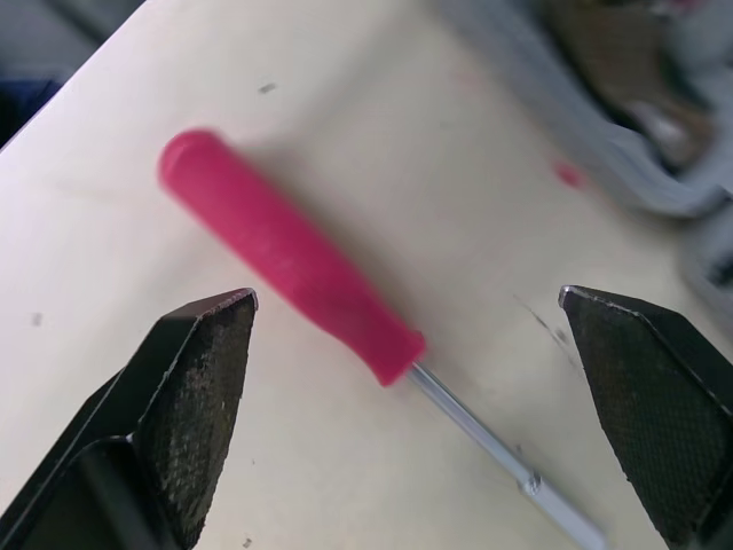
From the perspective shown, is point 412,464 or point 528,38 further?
point 412,464

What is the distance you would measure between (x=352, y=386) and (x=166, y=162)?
79 mm

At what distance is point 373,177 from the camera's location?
129 millimetres

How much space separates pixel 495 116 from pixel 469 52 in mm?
19

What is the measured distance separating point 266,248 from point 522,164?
7.6cm

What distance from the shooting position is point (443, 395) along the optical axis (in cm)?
13.4

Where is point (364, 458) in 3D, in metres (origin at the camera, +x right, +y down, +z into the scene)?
(-0.001, 0.055, 0.135)

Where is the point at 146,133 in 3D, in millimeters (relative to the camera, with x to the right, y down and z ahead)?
(-61, -39, 124)

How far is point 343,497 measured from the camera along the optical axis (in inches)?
5.32

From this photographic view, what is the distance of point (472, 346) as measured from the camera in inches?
5.26

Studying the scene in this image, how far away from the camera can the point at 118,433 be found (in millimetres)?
55

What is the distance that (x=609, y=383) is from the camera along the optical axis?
82mm

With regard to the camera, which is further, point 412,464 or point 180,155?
point 412,464

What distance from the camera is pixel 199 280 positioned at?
0.13 meters

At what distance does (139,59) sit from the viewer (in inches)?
4.82

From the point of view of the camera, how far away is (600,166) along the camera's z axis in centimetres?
11.9

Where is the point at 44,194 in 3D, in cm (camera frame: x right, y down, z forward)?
(-9.0, -2.2, 12.4)

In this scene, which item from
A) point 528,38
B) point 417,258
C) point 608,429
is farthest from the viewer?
point 417,258

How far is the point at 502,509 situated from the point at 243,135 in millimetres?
135

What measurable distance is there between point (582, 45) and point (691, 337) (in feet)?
0.26

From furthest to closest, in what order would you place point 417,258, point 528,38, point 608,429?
point 417,258, point 528,38, point 608,429
